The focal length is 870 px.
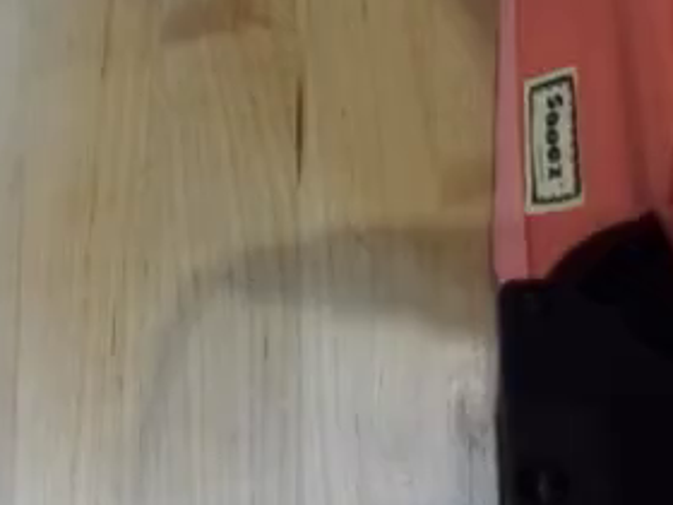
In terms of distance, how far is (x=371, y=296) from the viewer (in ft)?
0.916

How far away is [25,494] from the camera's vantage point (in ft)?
0.972

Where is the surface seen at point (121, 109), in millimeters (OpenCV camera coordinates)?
(-70, -48, 304)

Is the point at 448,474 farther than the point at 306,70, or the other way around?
the point at 306,70

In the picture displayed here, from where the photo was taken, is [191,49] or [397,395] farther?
[191,49]

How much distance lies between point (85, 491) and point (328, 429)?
0.078m

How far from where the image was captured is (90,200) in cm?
30.3

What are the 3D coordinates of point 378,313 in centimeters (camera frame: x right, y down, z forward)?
(1.4, 1.9, 27.8)

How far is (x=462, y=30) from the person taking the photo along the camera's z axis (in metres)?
0.282

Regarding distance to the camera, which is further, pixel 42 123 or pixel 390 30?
pixel 42 123

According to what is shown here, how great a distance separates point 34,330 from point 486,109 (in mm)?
161

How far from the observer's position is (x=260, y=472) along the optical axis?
0.922ft

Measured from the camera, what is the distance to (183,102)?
300 mm

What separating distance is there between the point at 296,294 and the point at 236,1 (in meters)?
0.101

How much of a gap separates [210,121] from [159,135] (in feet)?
0.057

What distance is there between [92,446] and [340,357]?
0.269 ft

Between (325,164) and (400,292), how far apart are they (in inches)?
1.90

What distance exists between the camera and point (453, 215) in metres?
0.276

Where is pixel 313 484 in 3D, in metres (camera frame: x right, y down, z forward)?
(-0.006, 0.071, 0.277)

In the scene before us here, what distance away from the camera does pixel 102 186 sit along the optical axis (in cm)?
30.3

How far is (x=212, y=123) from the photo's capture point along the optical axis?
11.69 inches
